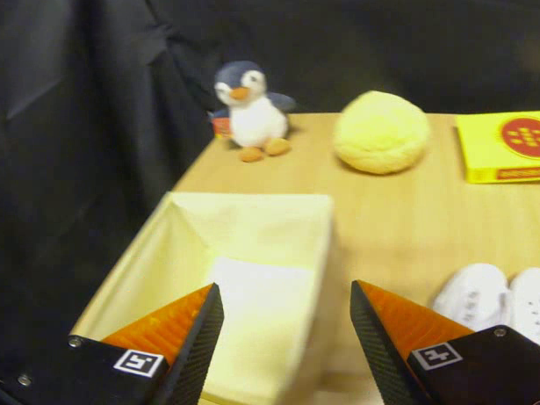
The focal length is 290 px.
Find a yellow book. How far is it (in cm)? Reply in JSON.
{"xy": [522, 147], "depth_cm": 36.6}
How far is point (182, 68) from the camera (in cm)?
85.3
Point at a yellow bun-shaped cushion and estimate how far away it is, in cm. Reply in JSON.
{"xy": [382, 131], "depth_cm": 42.4}
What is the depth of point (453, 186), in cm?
41.8
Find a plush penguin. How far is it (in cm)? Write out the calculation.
Location: (257, 107)
Endpoints: (229, 117), (288, 97)
Apparent size = sqrt((288 - 229)^2 + (117 - 97)^2) = 62 px
Real size: about 12.8 cm
Distance = focal length * real size / apparent size = 290 * 12.8 / 62 = 59.9 cm
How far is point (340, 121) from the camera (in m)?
0.485
